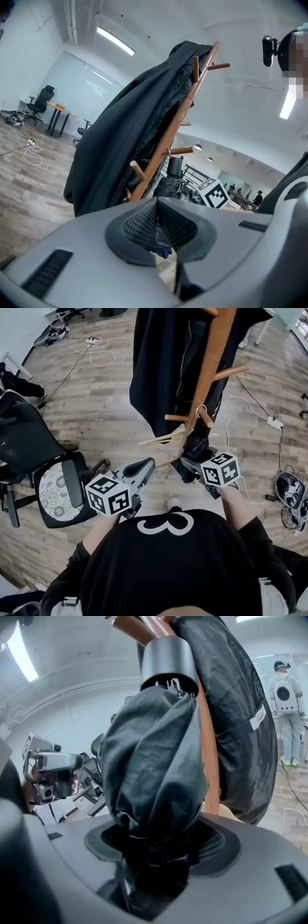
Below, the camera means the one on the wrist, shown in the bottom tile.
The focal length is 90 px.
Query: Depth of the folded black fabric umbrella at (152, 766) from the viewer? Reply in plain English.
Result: Estimated at 62 millimetres.
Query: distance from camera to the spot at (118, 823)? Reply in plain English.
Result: Somewhere near 70 millimetres.
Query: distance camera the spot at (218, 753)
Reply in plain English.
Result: Roughly 112 millimetres from the viewpoint.
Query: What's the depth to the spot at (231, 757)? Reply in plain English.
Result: Somewhere near 101 millimetres.
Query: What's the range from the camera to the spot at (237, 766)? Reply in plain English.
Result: Estimated at 101 millimetres.
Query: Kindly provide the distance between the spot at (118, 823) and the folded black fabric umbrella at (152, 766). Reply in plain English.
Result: It's about 57 millimetres.
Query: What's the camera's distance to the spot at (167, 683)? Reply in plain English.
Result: I'd estimate 68 millimetres.
